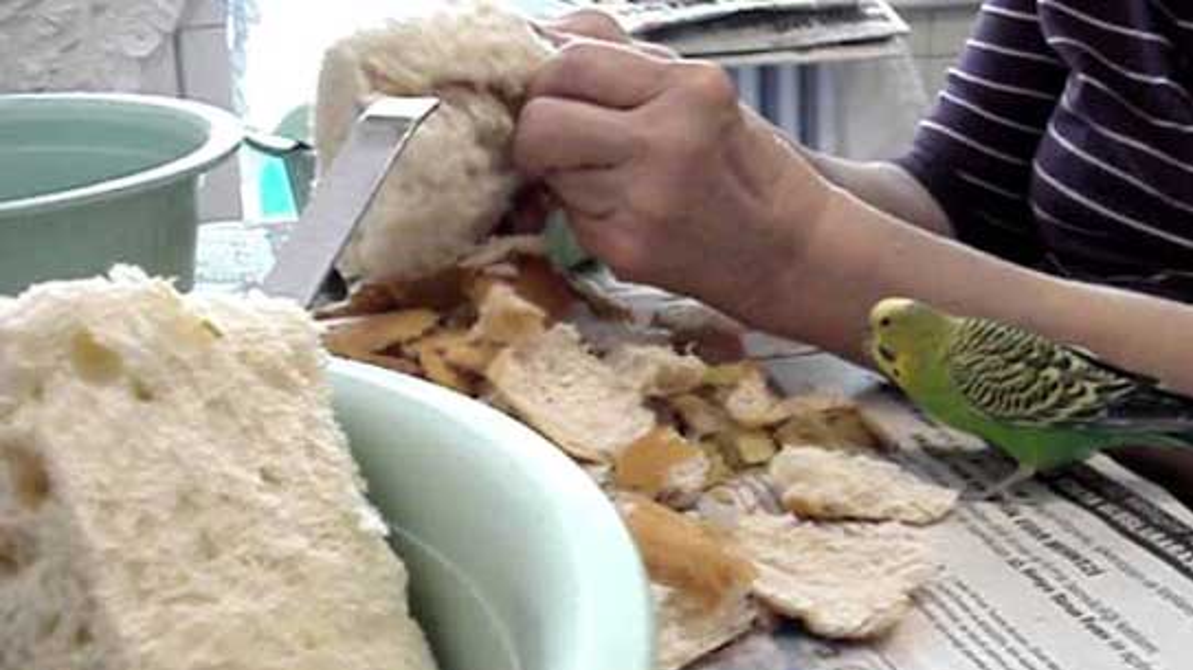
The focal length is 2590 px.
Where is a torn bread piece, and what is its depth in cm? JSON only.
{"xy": [835, 572], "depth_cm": 94.5}
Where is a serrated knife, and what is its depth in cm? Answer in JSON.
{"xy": [343, 196], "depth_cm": 95.2}
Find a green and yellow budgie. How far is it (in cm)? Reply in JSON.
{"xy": [1038, 392], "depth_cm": 101.7}
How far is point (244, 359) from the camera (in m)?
0.717
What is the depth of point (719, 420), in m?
1.052
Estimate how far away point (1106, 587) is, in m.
0.943
